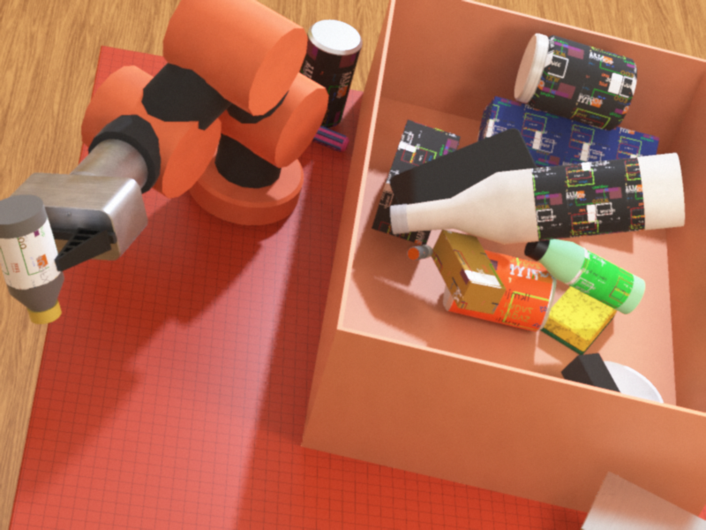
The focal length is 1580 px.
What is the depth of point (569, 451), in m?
1.530
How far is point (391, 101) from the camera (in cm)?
200.6
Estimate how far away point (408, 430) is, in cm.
153.5
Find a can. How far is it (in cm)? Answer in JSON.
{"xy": [332, 64], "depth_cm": 186.3}
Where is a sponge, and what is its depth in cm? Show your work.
Location: (577, 320)
Endpoints: (553, 305), (599, 333)
Size in pixels = √((599 − 553)² + (333 − 305)²) = 54 px
Real size ≈ 5.9 cm
Depth = focal length × real size ÷ size in pixels = 1580 × 5.9 ÷ 54 = 172.6 cm
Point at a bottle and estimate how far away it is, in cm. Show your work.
Location: (30, 257)
Endpoints: (11, 197), (46, 322)
Size in pixels = √((46 − 11)² + (322 − 197)²) = 130 px
Real size ≈ 12.3 cm
Depth = focal length × real size ÷ size in pixels = 1580 × 12.3 ÷ 130 = 149.5 cm
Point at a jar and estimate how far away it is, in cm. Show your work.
Location: (576, 81)
Endpoints: (521, 65), (631, 98)
Size in pixels = √((631 − 521)² + (98 − 65)²) = 115 px
Real size ≈ 13.4 cm
Depth = focal length × real size ÷ size in pixels = 1580 × 13.4 ÷ 115 = 184.1 cm
